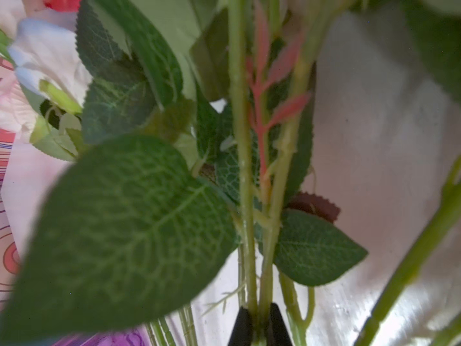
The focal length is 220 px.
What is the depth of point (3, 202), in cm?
60.9
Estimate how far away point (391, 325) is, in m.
0.10
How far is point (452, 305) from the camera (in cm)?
8.5
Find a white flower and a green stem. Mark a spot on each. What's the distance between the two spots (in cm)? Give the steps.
White flower: pixel (41, 50), depth ≈ 12.8 cm
Green stem: pixel (192, 336), depth ≈ 18.5 cm
Gap across the image ≈ 20.7 cm
Depth gap = 18.5 − 12.8 = 5.7 cm
Total distance = √(gap across the image² + depth gap²) = √(20.7² + 5.7²) = 21.5 cm
